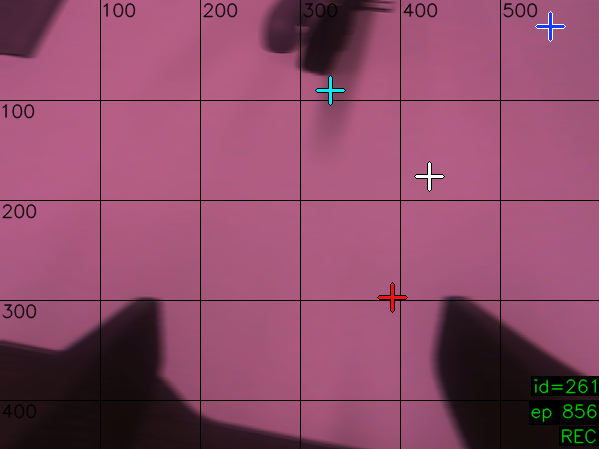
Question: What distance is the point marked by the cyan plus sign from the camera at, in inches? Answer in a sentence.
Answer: The point marked by the cyan plus sign appears at a camera distance of 17.3 in.

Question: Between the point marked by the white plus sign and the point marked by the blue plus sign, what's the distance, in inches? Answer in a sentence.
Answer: The Euclidean distance from the point marked by the white plus sign to the point marked by the blue plus sign measures 7.5 in.

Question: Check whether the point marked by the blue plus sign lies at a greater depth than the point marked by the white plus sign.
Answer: Yes.

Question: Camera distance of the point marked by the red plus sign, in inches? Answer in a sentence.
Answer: The point marked by the red plus sign sits 14.1 in from the camera.

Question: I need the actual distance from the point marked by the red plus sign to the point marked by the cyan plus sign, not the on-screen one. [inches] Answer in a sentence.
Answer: In the real scene, the point marked by the red plus sign and the point marked by the cyan plus sign are separated by 6.8 in, point to point.

